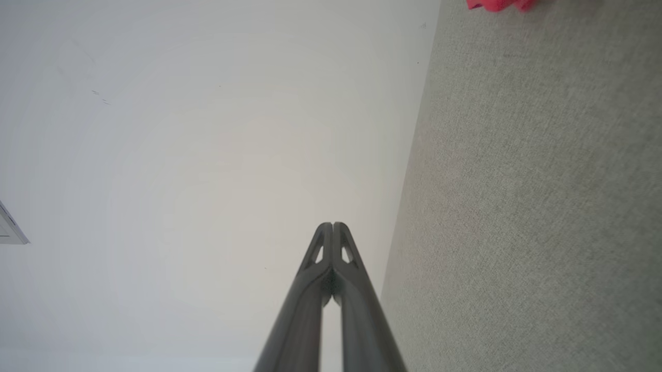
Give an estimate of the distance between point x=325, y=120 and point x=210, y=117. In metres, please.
0.234 metres

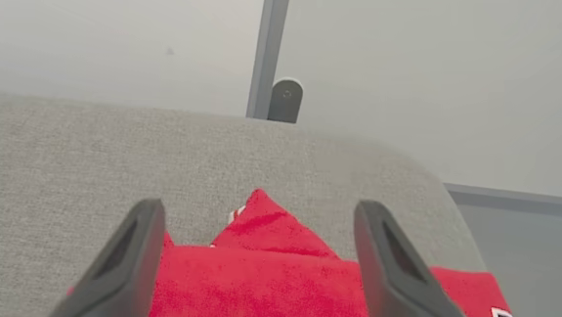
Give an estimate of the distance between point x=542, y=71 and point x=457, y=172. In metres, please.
0.201 metres

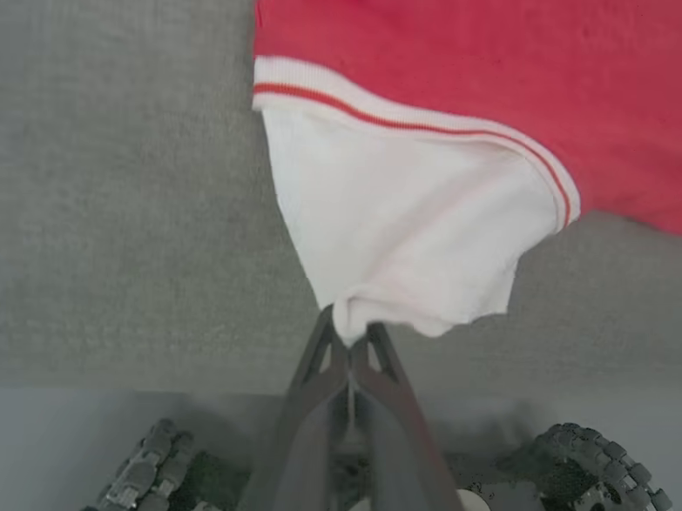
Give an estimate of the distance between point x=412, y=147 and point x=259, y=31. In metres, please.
0.073 metres

